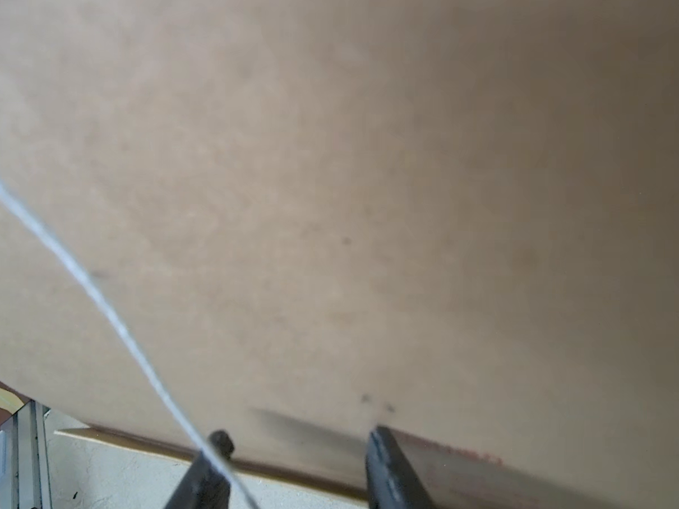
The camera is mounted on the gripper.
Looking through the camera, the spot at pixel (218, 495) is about 8.0 cm away.
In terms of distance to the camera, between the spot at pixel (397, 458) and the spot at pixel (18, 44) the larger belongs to the spot at pixel (397, 458).
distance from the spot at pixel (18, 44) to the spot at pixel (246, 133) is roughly 2.5 cm
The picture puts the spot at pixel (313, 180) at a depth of 4.4 cm.
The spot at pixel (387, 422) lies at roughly 10.1 cm from the camera.
